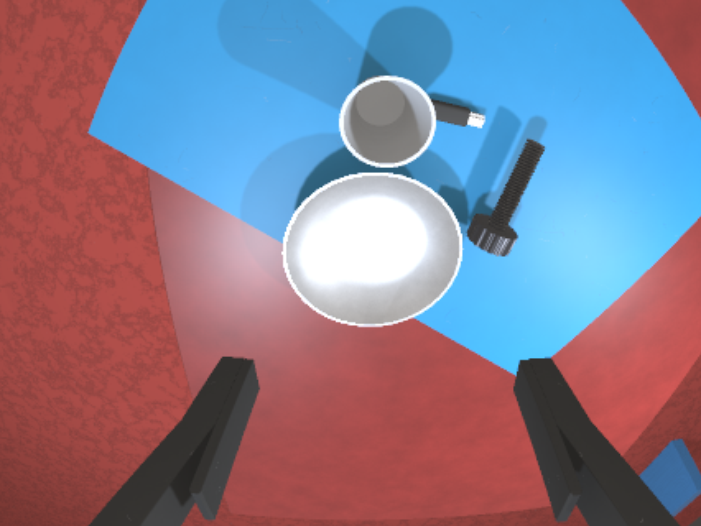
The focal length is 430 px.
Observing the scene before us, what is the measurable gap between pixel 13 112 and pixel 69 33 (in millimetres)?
326

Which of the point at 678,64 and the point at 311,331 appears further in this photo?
the point at 311,331

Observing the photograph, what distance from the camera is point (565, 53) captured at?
0.33 metres

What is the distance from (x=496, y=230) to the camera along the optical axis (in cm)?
38.9

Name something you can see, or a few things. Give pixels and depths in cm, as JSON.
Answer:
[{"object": "bowl", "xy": [372, 249], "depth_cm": 43.7}, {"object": "plug", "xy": [456, 114], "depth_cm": 35.4}, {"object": "bolt", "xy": [496, 229], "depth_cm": 39.2}, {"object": "cup", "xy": [387, 120], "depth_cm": 36.6}]

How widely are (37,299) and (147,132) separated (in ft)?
4.84

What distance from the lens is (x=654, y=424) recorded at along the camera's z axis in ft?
6.36

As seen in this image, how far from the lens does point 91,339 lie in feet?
4.88

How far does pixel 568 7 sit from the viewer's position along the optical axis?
30.4 centimetres

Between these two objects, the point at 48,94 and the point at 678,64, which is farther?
the point at 48,94

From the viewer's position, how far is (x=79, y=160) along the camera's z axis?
110.7 centimetres

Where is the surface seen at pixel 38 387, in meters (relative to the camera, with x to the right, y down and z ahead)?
(-1.539, 0.564, 1.658)

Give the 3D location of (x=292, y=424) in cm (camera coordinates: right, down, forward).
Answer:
(-8.9, 23.8, 59.9)

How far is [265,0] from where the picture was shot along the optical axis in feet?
1.02

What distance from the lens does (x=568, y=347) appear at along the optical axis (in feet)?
1.73

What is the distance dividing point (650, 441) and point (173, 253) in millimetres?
2829

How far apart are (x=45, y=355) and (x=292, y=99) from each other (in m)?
1.84
